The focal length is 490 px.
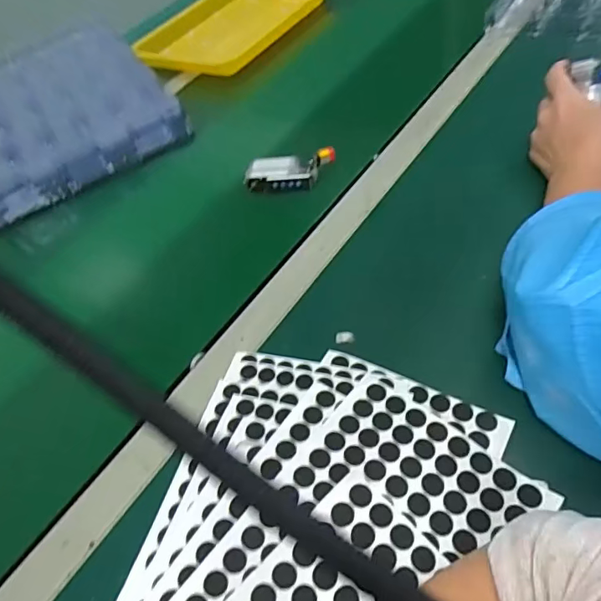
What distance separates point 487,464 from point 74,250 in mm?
694

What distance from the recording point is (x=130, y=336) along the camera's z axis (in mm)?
959

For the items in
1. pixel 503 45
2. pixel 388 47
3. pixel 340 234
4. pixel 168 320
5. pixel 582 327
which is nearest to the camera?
pixel 582 327

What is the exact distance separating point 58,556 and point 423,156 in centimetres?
51.9

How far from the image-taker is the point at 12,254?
2.218 ft

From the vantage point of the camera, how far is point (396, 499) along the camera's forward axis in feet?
1.031

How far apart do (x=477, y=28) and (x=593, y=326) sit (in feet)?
2.068

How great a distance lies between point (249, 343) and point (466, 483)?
0.211m

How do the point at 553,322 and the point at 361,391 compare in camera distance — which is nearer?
the point at 553,322

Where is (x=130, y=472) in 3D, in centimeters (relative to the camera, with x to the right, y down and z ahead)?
(-13.3, 13.5, 37.7)

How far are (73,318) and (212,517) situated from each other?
0.613 m

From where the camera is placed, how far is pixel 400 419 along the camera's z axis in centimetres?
35.1

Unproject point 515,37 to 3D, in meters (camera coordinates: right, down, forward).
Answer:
(0.295, -0.362, 0.689)

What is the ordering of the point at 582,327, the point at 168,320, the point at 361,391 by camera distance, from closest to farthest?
1. the point at 582,327
2. the point at 361,391
3. the point at 168,320

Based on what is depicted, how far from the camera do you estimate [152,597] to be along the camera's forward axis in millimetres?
294

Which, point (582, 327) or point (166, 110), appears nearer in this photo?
point (582, 327)

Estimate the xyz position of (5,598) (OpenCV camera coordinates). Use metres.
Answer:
(-0.209, 0.211, 0.336)

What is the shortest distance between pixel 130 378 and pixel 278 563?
0.781 meters

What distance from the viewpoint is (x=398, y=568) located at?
0.950 ft

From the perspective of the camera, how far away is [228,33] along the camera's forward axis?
37.10 inches

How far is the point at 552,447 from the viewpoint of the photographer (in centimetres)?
33.4

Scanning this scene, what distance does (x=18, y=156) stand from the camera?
70.3 cm

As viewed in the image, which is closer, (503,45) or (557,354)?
(557,354)
